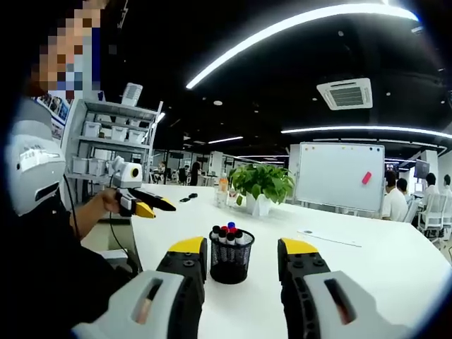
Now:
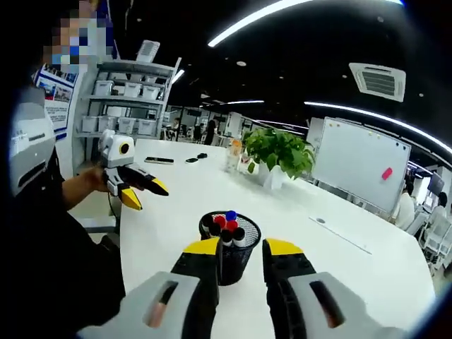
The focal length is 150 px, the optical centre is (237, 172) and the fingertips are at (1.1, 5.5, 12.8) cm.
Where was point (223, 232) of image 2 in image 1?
[228, 234]
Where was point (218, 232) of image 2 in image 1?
[224, 235]
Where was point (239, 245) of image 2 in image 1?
[240, 243]
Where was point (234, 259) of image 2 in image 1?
[236, 257]
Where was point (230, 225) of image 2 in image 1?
[232, 230]
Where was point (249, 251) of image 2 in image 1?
[248, 249]
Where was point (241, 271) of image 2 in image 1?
[245, 270]
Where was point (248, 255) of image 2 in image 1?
[249, 253]
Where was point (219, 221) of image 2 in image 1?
[224, 229]
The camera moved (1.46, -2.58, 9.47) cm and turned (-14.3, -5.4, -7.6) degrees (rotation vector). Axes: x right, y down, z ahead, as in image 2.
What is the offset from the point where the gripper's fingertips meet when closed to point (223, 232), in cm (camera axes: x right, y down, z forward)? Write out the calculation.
In image 1: (228, 234)
Lens distortion: small
With the camera's turn undone = (228, 234) rotated by (14.3, 5.4, 7.6) degrees = (237, 193)
Parallax in y = 193 - 232 = -39 px
Pixels from centre = 193 - 172 = 21 px
Depth = (focal length * move down - pixels from centre * move ahead) / parallax = (150 * (-2.58) - 21 * 9.47) / (-39) = (-387 - 198.87) / (-39) = -585.87 / (-39) = 15.0 cm
Right of the camera ≈ -1.5 cm
Down from the camera ≈ 6.4 cm
From the fingertips = (right, down, depth) - fingertips = (-1.5, 6.4, 15.0) - (1.1, 5.5, 12.8) = (-2.6, 0.9, 2.2) cm
Between the fingers? no
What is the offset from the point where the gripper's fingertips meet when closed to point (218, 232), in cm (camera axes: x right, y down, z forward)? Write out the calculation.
In image 1: (224, 235)
Lens distortion: small
With the camera's turn undone = (224, 235) rotated by (14.3, 5.4, 7.6) degrees = (233, 193)
Parallax in y = 193 - 232 = -39 px
Pixels from centre = 193 - 172 = 21 px
Depth = (focal length * move down - pixels from centre * move ahead) / parallax = (150 * (-2.58) - 21 * 9.47) / (-39) = (-387 - 198.87) / (-39) = -585.87 / (-39) = 15.0 cm
Right of the camera ≈ -2.0 cm
Down from the camera ≈ 6.4 cm
From the fingertips = (right, down, depth) - fingertips = (-2.0, 6.4, 15.0) - (1.1, 5.5, 12.8) = (-3.1, 0.9, 2.2) cm
Between the fingers? no
